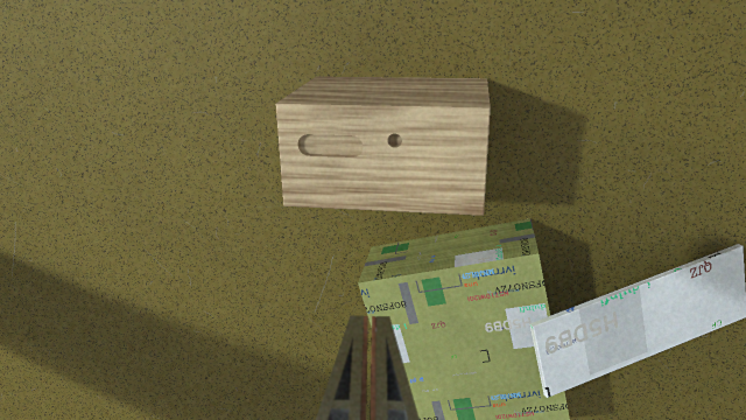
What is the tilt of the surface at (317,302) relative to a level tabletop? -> Approx. 0 deg
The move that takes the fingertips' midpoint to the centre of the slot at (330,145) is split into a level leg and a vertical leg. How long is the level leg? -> Approx. 4.2cm
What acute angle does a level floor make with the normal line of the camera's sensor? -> Approx. 66 deg
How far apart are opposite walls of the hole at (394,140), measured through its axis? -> Approx. 0.7cm
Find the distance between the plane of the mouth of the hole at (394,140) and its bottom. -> Approx. 0.5cm
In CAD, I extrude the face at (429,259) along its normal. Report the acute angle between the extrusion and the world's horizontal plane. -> Approx. 0 deg
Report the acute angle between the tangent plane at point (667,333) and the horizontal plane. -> Approx. 23 deg
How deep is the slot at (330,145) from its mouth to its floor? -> Approx. 0.3cm
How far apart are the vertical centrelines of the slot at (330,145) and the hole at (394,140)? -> Approx. 3.0cm
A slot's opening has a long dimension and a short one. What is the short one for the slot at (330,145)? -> Approx. 1.0cm
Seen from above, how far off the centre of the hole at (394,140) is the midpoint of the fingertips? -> Approx. 1.9cm
